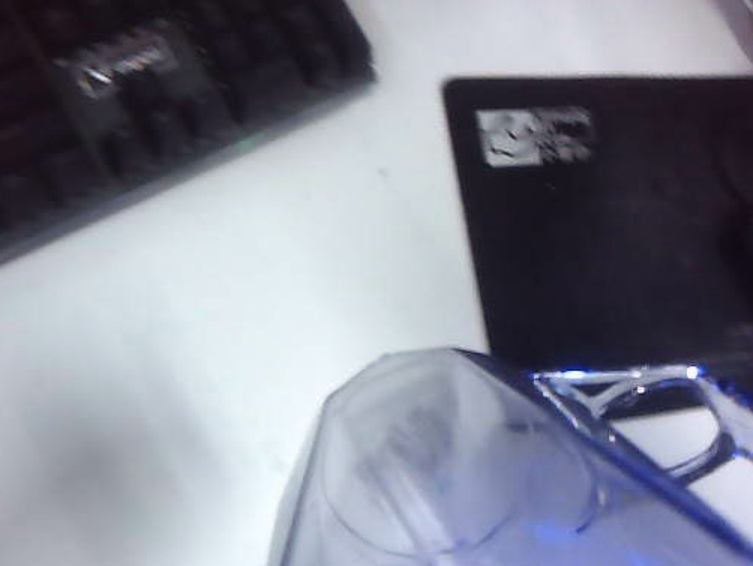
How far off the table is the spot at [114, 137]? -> Approx. 3.7 cm.
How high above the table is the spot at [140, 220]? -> Approx. 0.0 cm.
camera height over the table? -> Approx. 32.8 cm.
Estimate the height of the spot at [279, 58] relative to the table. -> Approx. 4.4 cm.
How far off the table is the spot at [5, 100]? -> Approx. 4.3 cm.
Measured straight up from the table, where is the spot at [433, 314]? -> Approx. 0.0 cm.
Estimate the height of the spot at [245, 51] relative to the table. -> Approx. 4.5 cm.
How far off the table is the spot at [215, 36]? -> Approx. 4.4 cm.
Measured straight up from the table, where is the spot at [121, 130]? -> Approx. 3.8 cm.
